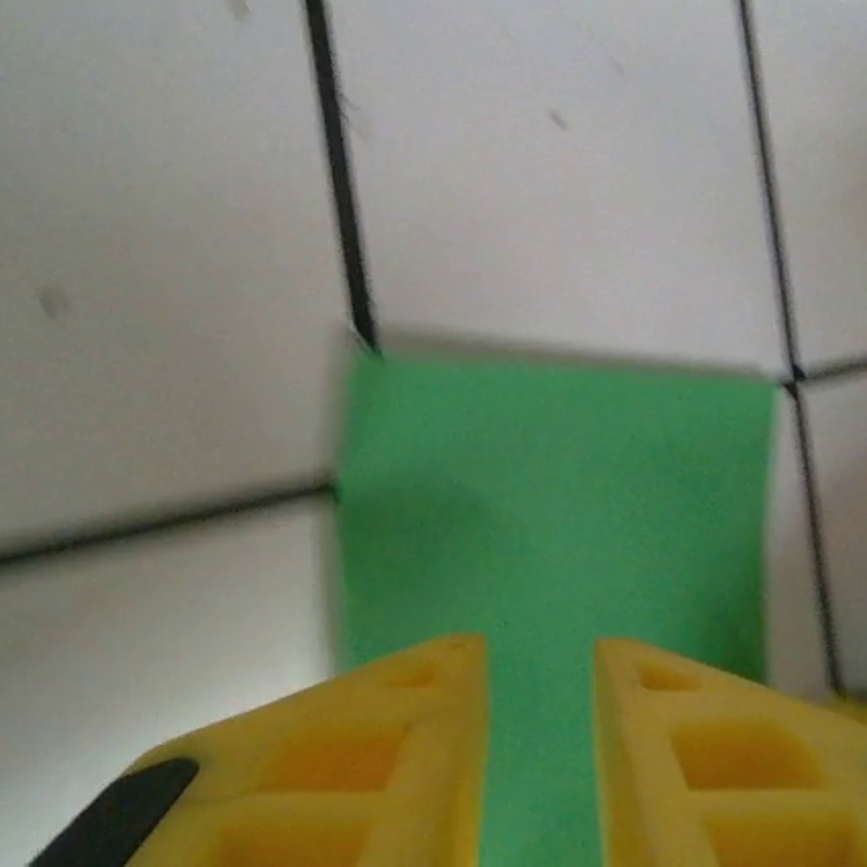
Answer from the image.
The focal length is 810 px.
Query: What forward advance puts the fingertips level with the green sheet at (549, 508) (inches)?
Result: 1.9
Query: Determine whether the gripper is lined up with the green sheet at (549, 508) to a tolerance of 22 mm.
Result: yes
